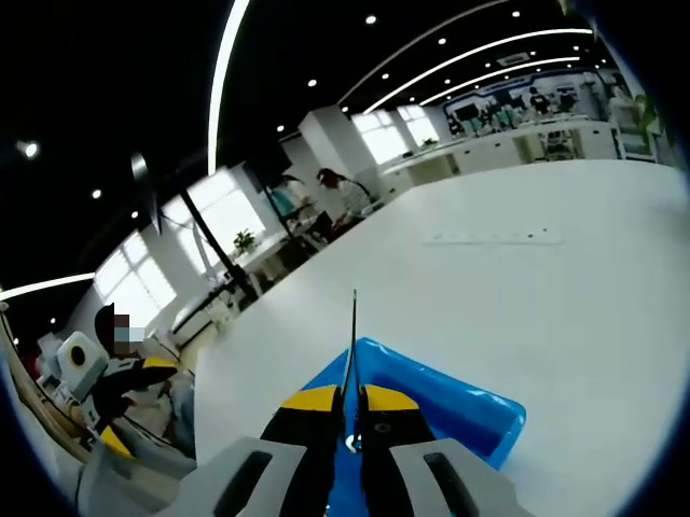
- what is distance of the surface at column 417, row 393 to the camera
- about 0.17 m
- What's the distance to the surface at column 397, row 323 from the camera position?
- about 0.29 m
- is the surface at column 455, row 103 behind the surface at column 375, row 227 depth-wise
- yes
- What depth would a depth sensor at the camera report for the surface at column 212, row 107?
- about 1.60 m
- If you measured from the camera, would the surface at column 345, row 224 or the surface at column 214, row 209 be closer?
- the surface at column 345, row 224
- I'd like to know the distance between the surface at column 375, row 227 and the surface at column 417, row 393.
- about 0.62 m
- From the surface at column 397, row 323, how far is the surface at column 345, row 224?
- about 2.02 m
